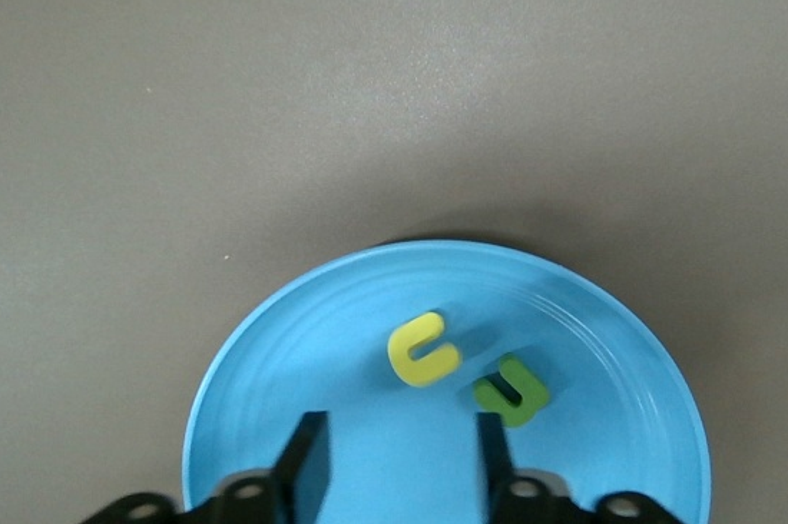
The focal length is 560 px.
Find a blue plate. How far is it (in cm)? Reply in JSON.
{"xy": [621, 425], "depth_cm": 21.4}
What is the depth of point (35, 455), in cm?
23.7
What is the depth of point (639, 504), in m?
0.11
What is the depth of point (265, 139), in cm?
21.0
